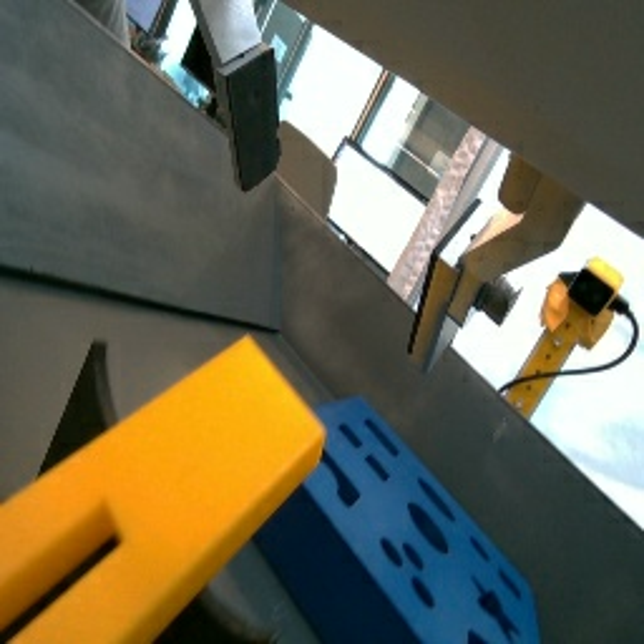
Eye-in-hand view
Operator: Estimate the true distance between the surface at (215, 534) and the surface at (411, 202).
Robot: 2.4 m
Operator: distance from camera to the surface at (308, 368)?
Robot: 0.6 m
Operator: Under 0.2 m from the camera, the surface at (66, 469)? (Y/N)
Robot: Y
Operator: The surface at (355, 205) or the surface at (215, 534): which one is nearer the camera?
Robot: the surface at (215, 534)
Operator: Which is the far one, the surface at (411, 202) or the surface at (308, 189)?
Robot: the surface at (411, 202)
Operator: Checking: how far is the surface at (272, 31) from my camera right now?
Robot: 4.2 m
